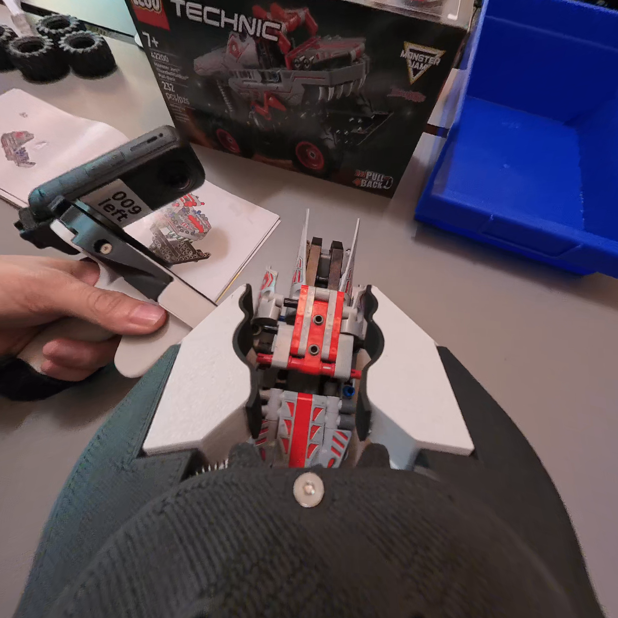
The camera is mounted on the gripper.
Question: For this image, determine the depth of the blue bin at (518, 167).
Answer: 32.9 centimeters

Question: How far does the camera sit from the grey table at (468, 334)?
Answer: 23.9 centimeters

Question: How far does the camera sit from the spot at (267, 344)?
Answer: 13.9 centimeters

